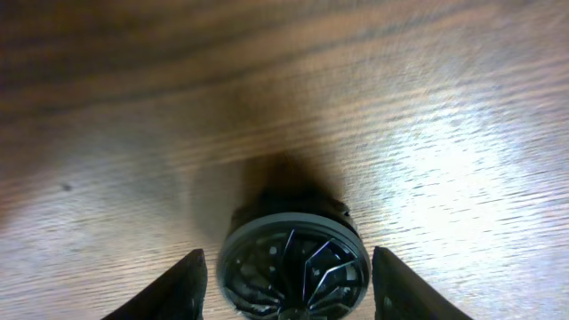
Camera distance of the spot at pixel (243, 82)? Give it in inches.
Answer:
Looks like 3.6 inches.
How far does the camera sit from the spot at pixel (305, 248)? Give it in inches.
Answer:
It's roughly 3.4 inches from the lens.
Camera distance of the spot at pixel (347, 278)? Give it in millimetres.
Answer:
Somewhere near 90 millimetres.
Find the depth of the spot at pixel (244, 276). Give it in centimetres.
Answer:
Estimated at 9.2 centimetres.
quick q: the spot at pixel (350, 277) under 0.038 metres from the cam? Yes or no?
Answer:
No
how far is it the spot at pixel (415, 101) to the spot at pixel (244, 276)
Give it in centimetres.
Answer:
Around 7.9 centimetres.
